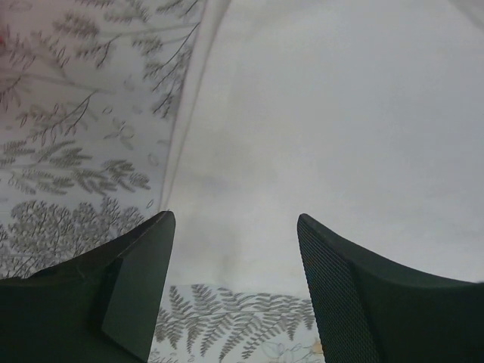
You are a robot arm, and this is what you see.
What lateral offset do the fingertips have to make up to be aligned with the white cloth near (338,113)?

right: 0.08 metres

distance from camera to the white cloth near (338,113)?

0.22 metres

